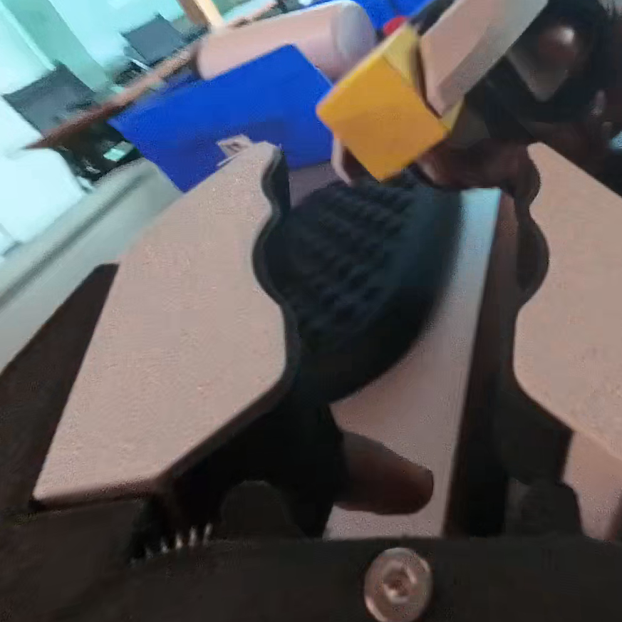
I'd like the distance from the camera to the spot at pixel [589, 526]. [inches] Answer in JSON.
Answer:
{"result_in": 2.8}
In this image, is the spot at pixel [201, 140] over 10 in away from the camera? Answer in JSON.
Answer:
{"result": true}
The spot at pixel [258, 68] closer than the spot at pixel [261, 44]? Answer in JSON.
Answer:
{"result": true}
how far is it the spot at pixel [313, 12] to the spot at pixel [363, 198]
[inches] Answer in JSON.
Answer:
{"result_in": 11.1}
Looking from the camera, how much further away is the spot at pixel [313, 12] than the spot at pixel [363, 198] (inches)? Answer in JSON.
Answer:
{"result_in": 6.9}
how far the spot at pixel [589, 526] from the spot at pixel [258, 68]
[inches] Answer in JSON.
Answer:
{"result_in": 16.3}
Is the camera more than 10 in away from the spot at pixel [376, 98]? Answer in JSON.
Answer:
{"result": false}
